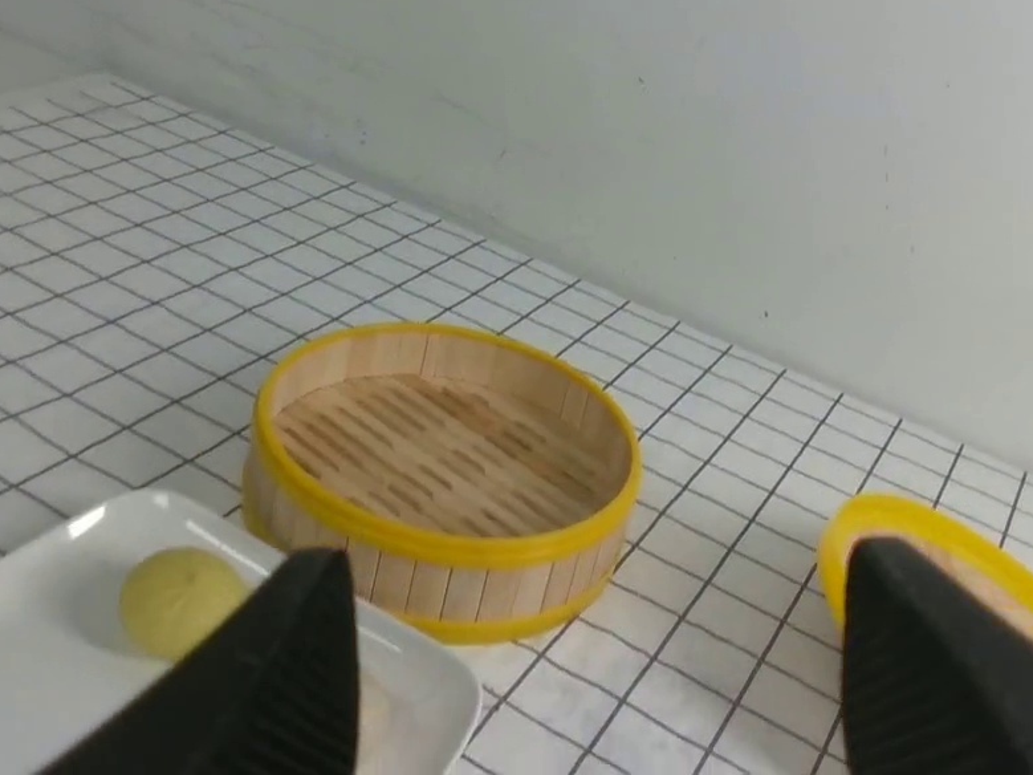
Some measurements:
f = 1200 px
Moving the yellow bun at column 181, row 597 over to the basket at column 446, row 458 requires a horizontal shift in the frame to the right.
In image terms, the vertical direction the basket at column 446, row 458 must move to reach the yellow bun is down.
